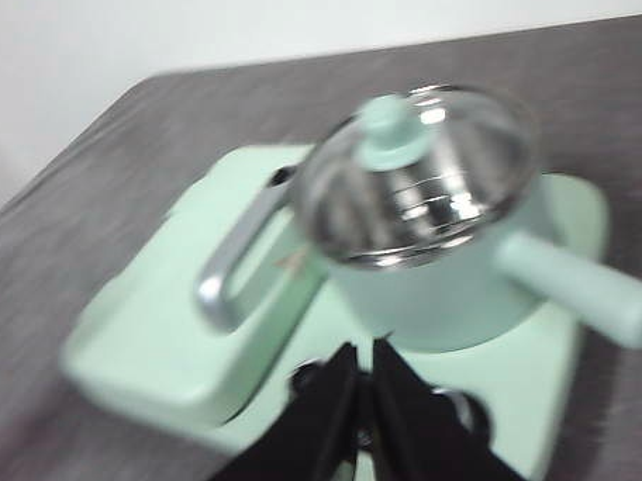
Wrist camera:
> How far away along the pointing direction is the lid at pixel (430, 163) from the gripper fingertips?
That'd be 0.26 m.
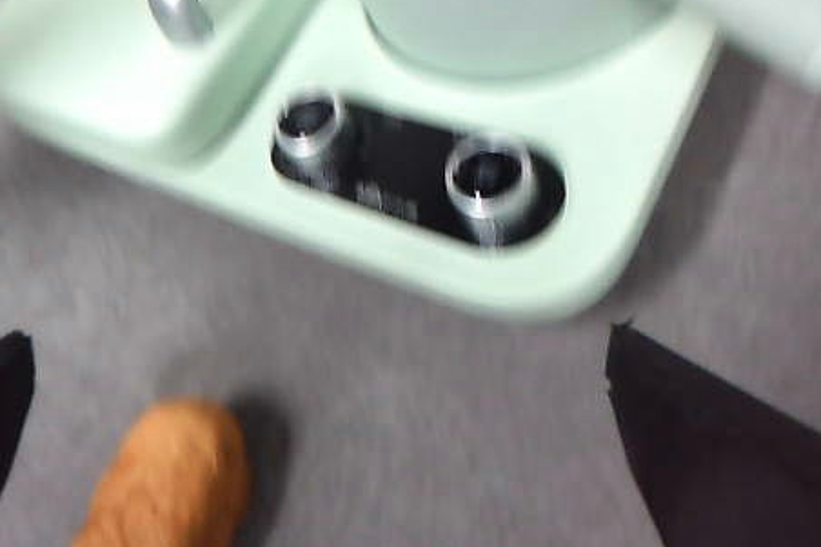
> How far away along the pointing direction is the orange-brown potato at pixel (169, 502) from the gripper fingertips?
That'd be 0.15 m.
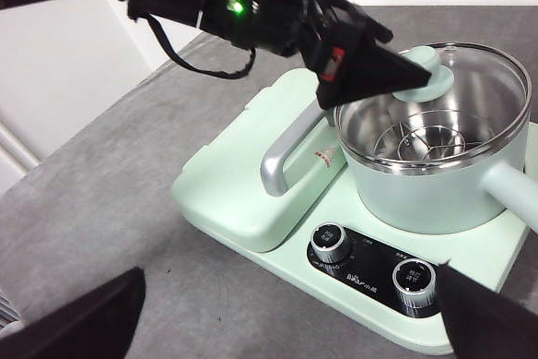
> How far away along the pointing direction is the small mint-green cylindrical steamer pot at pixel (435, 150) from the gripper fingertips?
That'd be 0.26 m.
